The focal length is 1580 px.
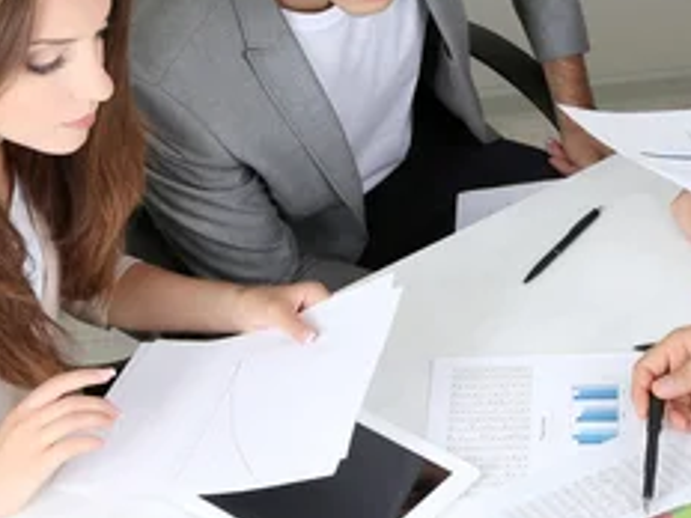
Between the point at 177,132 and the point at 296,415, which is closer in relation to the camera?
the point at 296,415

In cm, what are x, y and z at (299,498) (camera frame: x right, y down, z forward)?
(-4, 21, 143)

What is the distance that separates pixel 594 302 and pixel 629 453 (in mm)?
239

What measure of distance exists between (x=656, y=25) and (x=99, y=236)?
174cm

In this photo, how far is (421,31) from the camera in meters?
2.09

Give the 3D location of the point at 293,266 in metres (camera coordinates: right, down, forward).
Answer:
(-0.06, 0.01, 2.01)

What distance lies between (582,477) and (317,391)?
0.26m

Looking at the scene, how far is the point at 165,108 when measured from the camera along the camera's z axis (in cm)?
186

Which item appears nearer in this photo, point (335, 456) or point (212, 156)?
point (335, 456)

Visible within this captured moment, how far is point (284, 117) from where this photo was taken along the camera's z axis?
1.90 metres

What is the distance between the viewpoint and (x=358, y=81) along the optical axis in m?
2.05

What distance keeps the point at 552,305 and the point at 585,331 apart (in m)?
0.05

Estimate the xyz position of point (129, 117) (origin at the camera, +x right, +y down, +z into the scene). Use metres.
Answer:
(-0.21, -0.14, 1.62)

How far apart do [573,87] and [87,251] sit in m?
0.85

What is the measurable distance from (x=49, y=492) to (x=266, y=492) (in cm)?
20

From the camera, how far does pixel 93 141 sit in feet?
5.22

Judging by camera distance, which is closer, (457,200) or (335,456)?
(335,456)

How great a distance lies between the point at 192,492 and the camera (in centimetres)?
144

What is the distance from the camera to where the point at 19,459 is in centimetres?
141

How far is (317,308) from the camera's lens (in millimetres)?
1582

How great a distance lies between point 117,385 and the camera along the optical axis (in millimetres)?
1542
